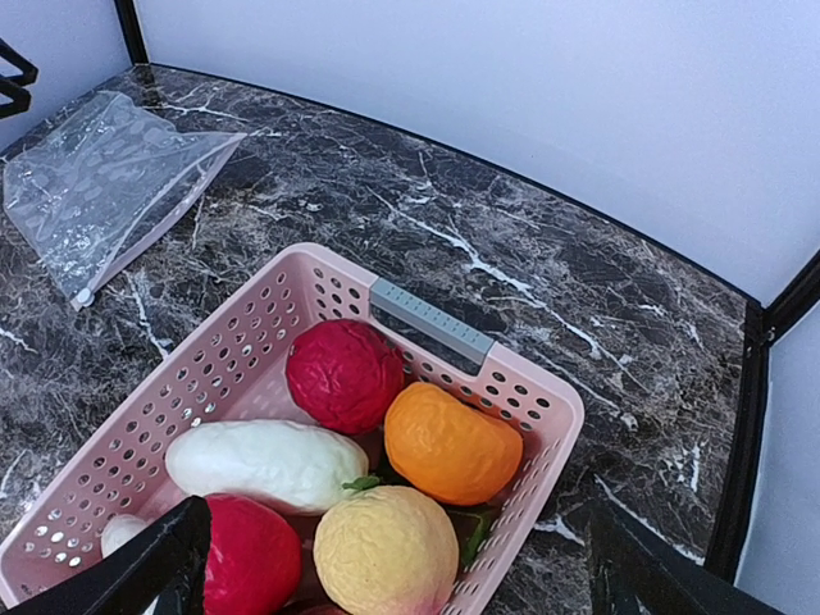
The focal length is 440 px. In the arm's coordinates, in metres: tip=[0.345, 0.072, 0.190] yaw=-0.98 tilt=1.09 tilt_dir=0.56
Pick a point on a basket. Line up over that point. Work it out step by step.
Basket: at (226, 370)
Going straight down, the gripper lands at: (388, 561)
Gap right in the picture ≈ -0.108 m
Gap up in the picture ≈ 0.116 m
Picture right, in the arm's axes = (cos(yaw), sin(yaw)) = (cos(-0.98), sin(-0.98)) = (0.557, -0.830)
Picture up, in the arm's axes = (-sin(yaw), cos(yaw)) = (0.830, 0.557)
Move = gap right * picture right + gap up * picture up = -0.108 * (0.557, -0.830) + 0.116 * (0.830, 0.557) = (0.036, 0.154) m
Goal = tip + move = (0.345, 0.072) + (0.036, 0.154) = (0.381, 0.226) m
Distance to move = sqrt(0.036^2 + 0.154^2) = 0.158 m
Lined up to begin with (within 0.02 m)? 0.158 >= 0.02, so no
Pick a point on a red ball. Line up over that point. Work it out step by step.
Red ball: at (346, 374)
Going straight down, the gripper lands at: (388, 561)
Gap right in the picture ≈ -0.024 m
Gap up in the picture ≈ 0.102 m
Picture right, in the arm's axes = (cos(yaw), sin(yaw)) = (cos(-0.98), sin(-0.98)) = (0.557, -0.830)
Picture up, in the arm's axes = (-sin(yaw), cos(yaw)) = (0.830, 0.557)
Move = gap right * picture right + gap up * picture up = -0.024 * (0.557, -0.830) + 0.102 * (0.830, 0.557) = (0.071, 0.077) m
Goal = tip + move = (0.345, 0.072) + (0.071, 0.077) = (0.416, 0.149) m
Distance to move = sqrt(0.071^2 + 0.077^2) = 0.105 m
Lined up to begin with (within 0.02 m)? 0.105 >= 0.02, so no
